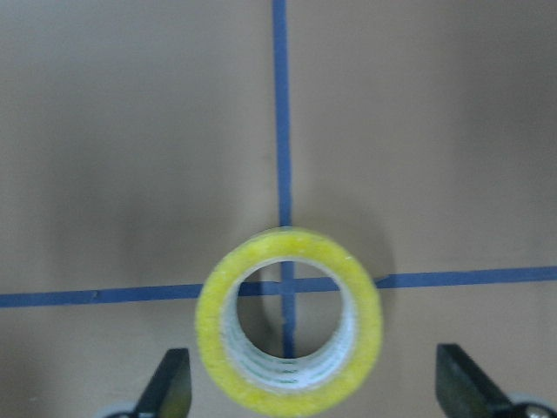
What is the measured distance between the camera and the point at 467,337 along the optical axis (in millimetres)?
285

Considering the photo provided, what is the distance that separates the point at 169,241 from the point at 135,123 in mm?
88

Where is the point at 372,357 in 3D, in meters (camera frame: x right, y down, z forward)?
(0.056, 0.089, 0.243)

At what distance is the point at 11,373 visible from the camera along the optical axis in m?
0.296

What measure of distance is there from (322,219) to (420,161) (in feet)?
0.260

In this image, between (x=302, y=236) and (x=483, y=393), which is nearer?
(x=483, y=393)

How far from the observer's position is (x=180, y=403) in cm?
13.3

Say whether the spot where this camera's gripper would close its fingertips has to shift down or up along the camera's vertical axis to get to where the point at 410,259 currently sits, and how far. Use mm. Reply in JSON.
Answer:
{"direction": "up", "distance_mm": 22}

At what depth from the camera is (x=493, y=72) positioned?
0.914 feet

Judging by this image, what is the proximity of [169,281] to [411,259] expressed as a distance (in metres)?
0.173

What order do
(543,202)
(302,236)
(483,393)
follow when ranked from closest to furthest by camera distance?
(483,393) < (302,236) < (543,202)

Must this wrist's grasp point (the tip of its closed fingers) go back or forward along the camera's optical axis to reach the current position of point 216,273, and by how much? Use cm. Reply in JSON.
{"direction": "forward", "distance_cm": 8.3}

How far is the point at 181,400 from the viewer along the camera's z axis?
13.4 cm

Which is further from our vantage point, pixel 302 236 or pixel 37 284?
pixel 37 284

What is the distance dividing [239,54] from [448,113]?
0.151 meters

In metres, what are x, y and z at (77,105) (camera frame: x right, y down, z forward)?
(-0.145, -0.074, 0.289)

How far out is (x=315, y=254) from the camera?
0.784 feet

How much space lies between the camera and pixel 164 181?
0.947ft

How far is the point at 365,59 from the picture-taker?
0.923ft

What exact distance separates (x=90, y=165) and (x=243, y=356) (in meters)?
0.172

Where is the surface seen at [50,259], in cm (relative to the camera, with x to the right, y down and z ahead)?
(-16.7, 3.7, 29.3)

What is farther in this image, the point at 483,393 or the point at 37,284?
the point at 37,284

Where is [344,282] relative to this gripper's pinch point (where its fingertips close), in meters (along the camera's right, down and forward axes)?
(0.026, -0.014, 0.080)

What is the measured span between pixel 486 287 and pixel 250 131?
19.9cm

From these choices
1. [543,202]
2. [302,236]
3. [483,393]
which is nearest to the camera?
[483,393]

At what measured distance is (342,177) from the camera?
284 mm

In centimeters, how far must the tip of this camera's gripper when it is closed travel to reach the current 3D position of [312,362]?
12.7
